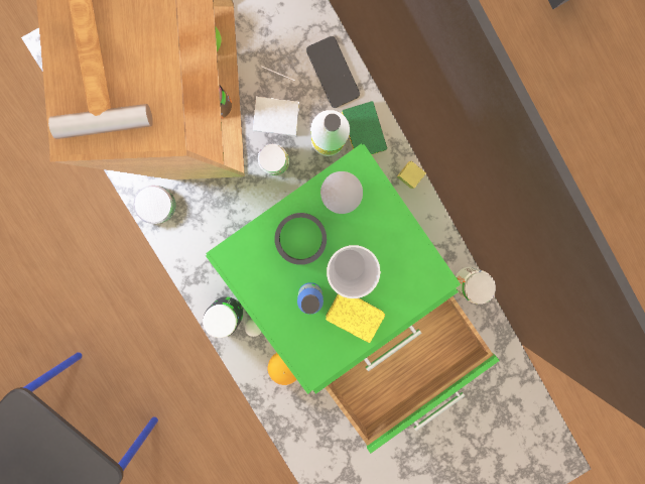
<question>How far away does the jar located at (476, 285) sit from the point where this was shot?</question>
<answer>About 127.8 cm</answer>
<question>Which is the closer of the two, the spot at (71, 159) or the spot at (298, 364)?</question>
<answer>The spot at (71, 159)</answer>
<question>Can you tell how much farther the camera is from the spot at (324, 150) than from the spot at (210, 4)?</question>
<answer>About 20.8 cm</answer>
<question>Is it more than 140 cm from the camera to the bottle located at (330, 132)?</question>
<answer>No</answer>
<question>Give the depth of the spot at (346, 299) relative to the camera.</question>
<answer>About 104.8 cm</answer>
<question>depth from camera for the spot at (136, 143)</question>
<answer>About 72.8 cm</answer>
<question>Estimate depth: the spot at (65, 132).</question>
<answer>About 70.2 cm</answer>
